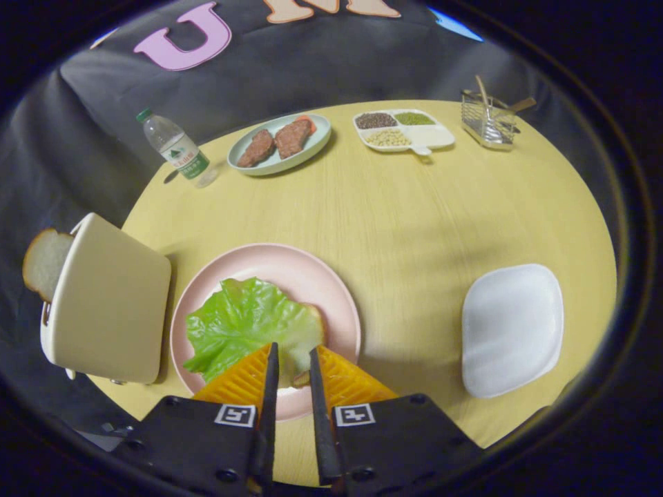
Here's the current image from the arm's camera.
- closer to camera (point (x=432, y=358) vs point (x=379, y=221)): point (x=432, y=358)
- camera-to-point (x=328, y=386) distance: 4 inches
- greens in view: yes
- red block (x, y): red block not found
